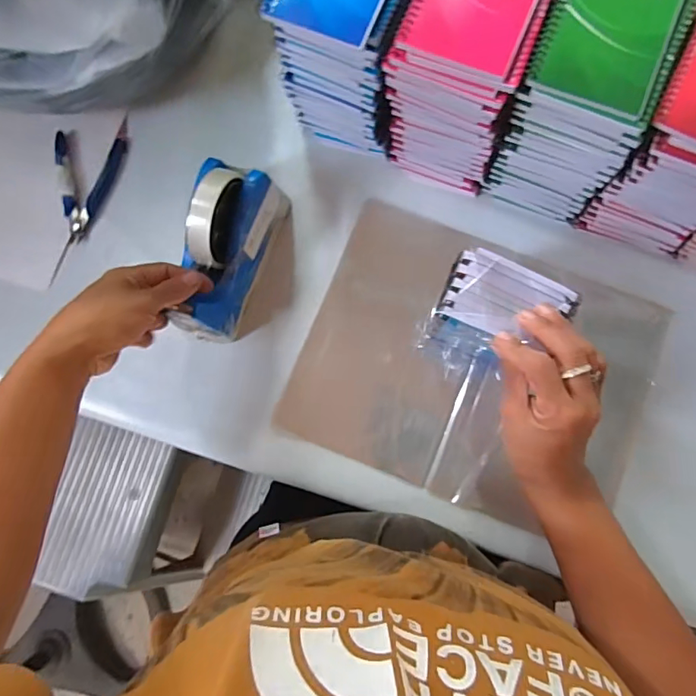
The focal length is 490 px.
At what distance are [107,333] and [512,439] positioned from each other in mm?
298

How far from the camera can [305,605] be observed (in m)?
0.257

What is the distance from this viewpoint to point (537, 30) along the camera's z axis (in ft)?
1.069

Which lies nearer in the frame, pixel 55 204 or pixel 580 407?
pixel 580 407

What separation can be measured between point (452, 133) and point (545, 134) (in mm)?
78

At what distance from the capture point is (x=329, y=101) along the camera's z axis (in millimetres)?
448

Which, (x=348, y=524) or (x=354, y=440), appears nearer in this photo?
(x=348, y=524)

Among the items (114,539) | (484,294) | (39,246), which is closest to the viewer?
(484,294)

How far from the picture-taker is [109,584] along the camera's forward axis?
90.6 cm

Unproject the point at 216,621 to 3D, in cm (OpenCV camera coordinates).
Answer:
(-6.6, 13.8, 25.9)

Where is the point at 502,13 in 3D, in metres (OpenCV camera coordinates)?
(0.109, -0.236, 0.324)

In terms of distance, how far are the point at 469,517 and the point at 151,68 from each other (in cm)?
52.6

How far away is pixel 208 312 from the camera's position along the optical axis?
43.5 cm

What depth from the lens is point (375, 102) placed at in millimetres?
426

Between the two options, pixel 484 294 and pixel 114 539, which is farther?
pixel 114 539

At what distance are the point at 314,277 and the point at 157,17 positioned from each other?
0.264 meters

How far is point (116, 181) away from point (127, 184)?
11 millimetres

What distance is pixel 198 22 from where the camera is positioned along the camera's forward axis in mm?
474

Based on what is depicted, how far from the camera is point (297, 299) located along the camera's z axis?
1.644ft

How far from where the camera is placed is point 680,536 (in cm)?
44.3

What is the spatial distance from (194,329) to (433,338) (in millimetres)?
231

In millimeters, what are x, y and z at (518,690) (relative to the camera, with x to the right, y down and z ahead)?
(78, 155, 226)

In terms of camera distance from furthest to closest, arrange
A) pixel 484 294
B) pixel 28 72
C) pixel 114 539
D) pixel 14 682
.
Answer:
pixel 114 539, pixel 28 72, pixel 484 294, pixel 14 682
